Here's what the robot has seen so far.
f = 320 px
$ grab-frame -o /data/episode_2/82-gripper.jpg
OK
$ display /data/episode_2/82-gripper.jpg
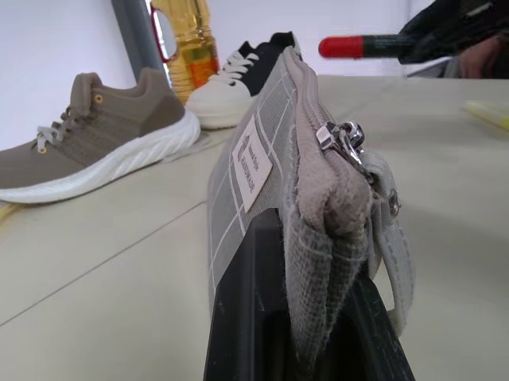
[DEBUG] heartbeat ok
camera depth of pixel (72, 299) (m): 0.218
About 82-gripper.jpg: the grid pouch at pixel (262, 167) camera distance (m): 0.130
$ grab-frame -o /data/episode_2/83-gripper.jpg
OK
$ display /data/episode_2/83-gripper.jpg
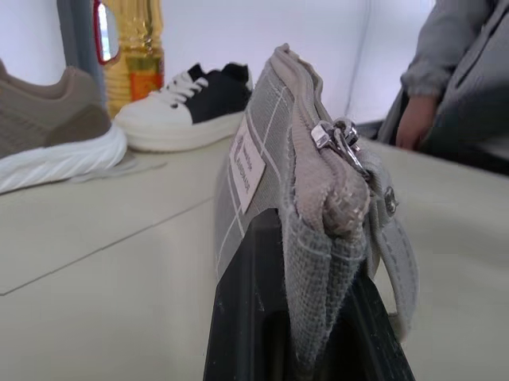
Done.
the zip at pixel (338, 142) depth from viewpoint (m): 0.078
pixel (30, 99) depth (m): 0.288
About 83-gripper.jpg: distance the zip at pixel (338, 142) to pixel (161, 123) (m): 0.378
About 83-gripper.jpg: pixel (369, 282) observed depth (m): 0.065
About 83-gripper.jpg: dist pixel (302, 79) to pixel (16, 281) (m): 0.220
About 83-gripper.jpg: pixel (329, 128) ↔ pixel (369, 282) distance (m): 0.040
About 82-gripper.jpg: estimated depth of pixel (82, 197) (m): 0.357
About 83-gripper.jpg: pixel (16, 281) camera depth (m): 0.204
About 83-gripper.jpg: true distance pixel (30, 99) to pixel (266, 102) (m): 0.260
